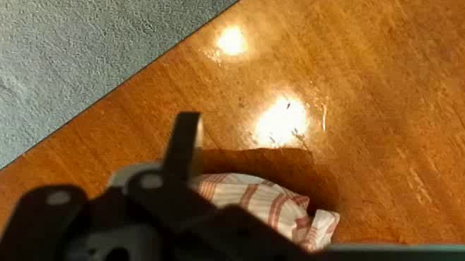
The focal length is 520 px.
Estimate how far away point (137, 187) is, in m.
0.113
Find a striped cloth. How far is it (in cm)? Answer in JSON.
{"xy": [273, 202], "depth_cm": 47.4}
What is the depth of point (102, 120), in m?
0.536
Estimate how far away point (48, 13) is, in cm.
148.5
